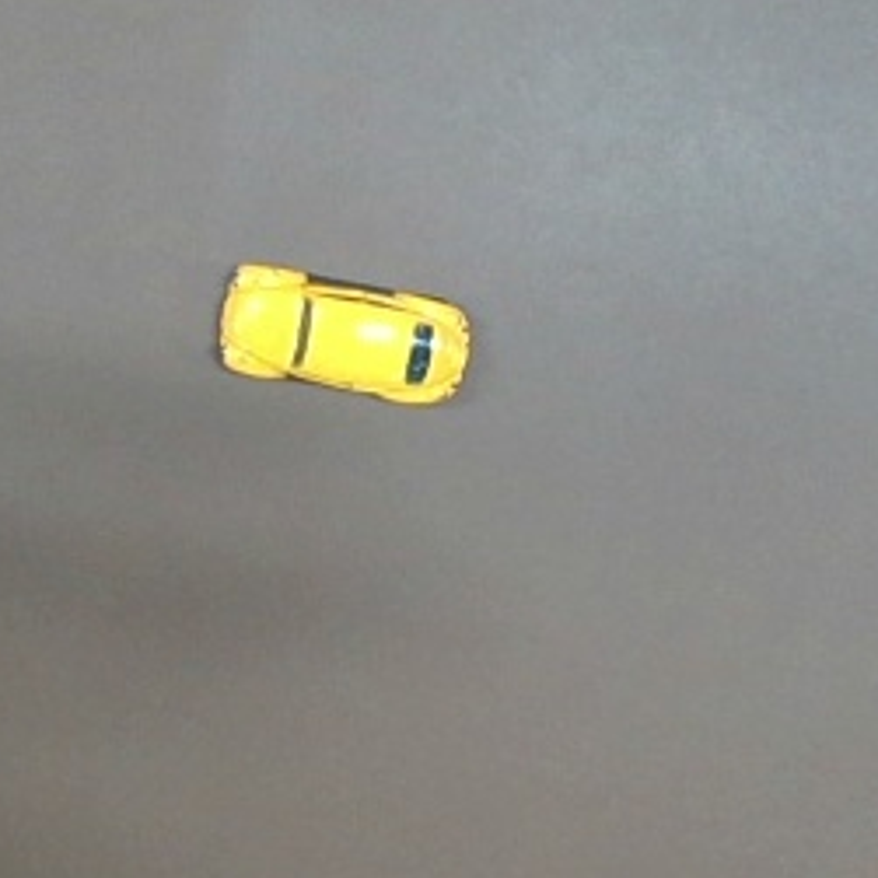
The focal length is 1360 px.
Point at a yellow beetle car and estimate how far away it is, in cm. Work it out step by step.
Position in the image: (292, 323)
Opposite edges: (221, 314), (465, 356)
Size in the image = sqrt((465 - 221)^2 + (356 - 314)^2) = 248 px
Physical size: about 10.6 cm
Depth = focal length * physical size / size in the image = 1360 * 10.6 / 248 = 58.1 cm
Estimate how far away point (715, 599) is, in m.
0.609
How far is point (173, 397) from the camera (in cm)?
59.9
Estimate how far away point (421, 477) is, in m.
0.604
